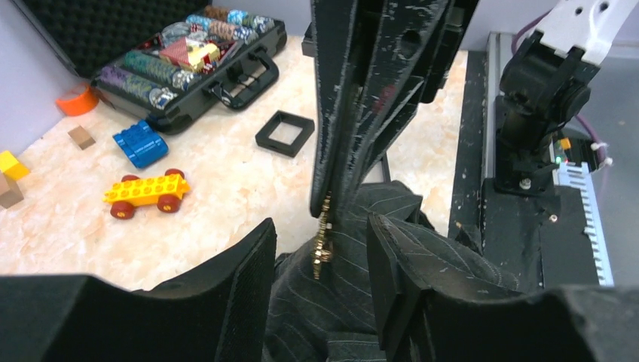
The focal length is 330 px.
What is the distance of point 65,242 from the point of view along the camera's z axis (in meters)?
0.44

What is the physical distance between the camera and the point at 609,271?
13.59 inches

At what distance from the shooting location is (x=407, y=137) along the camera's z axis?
50.2 centimetres

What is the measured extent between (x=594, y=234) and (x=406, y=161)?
236mm

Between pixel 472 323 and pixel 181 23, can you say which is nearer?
pixel 472 323

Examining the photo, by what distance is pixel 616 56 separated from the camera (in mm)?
578

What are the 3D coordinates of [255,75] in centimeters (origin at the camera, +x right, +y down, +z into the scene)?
(-13.0, -20.0, 61.3)

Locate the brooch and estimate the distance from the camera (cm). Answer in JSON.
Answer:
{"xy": [320, 240], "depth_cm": 15.4}

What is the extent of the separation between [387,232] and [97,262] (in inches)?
17.18

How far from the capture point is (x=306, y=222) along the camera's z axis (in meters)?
0.42

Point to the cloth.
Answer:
(339, 317)

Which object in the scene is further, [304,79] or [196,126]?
[304,79]

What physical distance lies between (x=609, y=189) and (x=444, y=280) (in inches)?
18.61

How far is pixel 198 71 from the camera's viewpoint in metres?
0.57

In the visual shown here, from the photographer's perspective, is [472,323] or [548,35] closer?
[472,323]

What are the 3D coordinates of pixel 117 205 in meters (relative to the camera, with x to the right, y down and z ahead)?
(-0.281, 0.033, 0.437)

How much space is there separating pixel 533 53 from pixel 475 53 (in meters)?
0.31

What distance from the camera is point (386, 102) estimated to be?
122 mm

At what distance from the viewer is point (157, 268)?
399 mm
